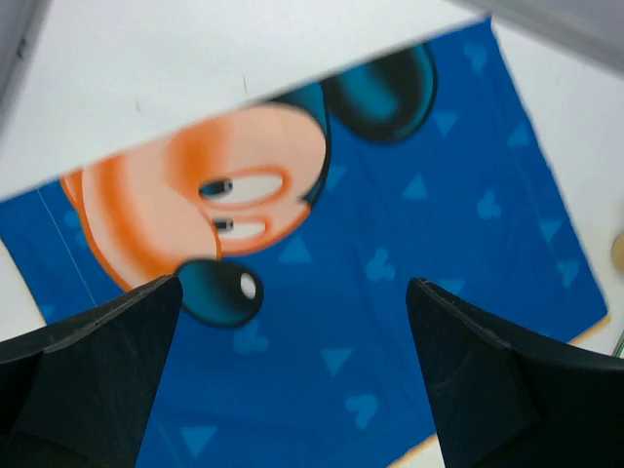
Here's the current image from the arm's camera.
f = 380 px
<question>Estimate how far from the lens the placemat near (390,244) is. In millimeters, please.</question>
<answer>415 mm</answer>
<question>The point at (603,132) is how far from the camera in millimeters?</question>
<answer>493 mm</answer>
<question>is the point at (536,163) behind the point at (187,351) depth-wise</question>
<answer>yes</answer>
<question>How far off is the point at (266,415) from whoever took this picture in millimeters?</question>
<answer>379 mm</answer>
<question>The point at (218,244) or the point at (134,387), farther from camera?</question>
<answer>the point at (218,244)</answer>
